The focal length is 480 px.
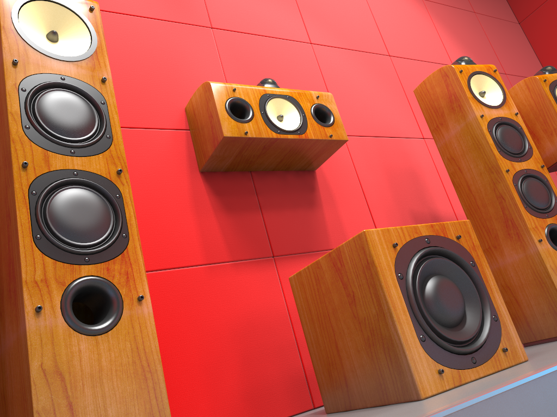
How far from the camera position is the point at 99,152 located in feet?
3.01

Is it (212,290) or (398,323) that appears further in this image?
(212,290)

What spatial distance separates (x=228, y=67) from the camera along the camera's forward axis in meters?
1.93

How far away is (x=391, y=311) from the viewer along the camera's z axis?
99cm

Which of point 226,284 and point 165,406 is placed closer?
point 165,406

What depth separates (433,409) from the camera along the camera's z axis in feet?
2.54

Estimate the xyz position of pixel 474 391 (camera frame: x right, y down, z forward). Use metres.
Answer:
(0.35, 0.33, 0.86)

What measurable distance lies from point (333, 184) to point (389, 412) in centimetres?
114

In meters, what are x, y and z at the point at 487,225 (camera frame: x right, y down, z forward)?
(0.73, 0.06, 1.69)

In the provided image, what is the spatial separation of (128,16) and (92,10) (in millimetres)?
815

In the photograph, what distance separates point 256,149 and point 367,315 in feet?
2.46

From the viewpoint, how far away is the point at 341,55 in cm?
231

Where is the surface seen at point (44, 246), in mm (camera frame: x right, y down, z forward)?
(-379, 61, 782)

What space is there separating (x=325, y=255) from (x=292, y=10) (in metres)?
1.53

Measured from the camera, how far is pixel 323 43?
228 centimetres

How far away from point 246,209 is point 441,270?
2.47ft

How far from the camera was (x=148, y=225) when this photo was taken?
1487 mm

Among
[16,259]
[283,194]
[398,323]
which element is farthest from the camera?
[283,194]

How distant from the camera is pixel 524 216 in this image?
1.54m

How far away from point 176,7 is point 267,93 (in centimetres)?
63

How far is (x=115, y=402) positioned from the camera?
0.75 m

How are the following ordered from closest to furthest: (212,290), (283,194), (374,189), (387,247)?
(387,247)
(212,290)
(283,194)
(374,189)

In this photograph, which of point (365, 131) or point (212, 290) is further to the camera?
point (365, 131)
